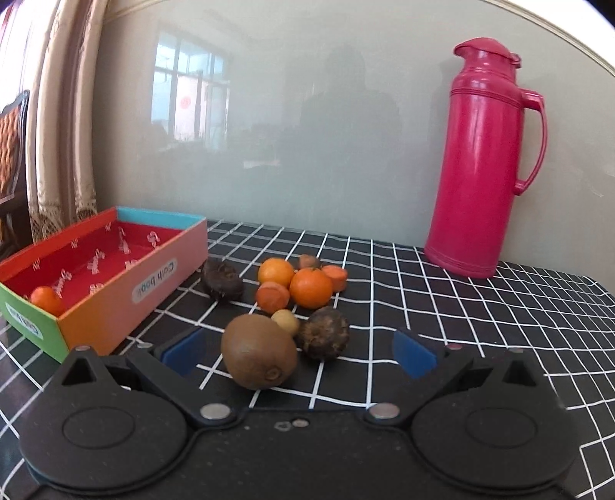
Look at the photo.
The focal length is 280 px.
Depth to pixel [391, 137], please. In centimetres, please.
44.9 cm
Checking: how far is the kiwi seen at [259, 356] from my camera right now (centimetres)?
17.2 cm
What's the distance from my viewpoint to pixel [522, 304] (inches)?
12.3 in
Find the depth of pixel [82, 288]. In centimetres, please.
26.1 cm
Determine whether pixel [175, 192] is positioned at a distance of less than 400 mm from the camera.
no
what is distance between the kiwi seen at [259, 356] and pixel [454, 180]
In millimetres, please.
372 mm
